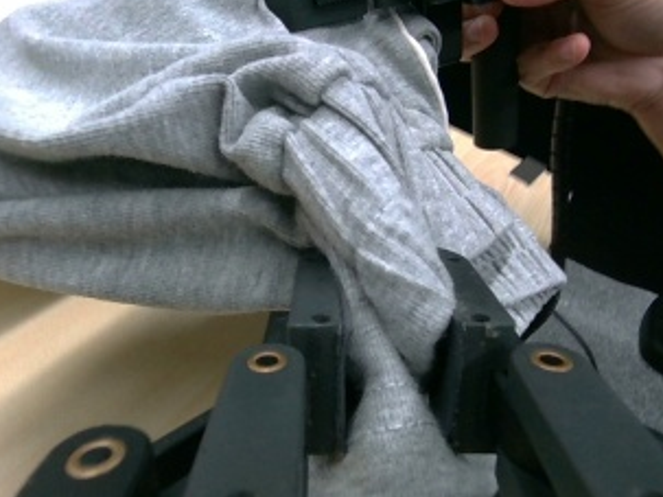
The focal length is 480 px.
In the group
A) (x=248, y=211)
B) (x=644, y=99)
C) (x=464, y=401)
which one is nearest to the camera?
(x=464, y=401)

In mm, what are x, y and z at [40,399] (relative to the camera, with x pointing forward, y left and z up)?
(189, 116, -60)

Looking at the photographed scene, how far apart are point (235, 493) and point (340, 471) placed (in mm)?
38

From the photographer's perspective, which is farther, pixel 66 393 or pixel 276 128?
pixel 66 393

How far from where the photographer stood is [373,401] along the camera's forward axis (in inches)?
3.36

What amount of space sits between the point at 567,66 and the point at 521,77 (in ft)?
0.087

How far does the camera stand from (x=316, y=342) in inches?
3.10

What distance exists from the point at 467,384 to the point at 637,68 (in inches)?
8.29

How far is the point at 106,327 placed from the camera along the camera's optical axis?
0.219 metres

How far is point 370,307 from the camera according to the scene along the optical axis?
0.092 m

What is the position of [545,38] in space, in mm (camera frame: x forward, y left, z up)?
(225, -103, 101)

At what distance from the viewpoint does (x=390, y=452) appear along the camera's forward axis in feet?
0.265

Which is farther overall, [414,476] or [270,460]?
[414,476]

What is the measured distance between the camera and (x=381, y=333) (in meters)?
0.090

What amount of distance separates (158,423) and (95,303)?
0.231ft

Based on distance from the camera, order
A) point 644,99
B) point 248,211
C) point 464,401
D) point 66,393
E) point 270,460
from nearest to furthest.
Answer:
point 270,460
point 464,401
point 248,211
point 66,393
point 644,99

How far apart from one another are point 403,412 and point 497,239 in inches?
2.47

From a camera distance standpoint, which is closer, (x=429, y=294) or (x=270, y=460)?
(x=270, y=460)

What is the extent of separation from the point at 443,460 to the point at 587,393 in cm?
3.0

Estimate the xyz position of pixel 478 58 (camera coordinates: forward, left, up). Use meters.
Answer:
(0.238, -0.074, 0.096)

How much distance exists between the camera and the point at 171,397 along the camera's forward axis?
0.202m

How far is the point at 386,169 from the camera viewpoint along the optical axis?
96 mm

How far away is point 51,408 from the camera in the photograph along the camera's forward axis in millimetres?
188
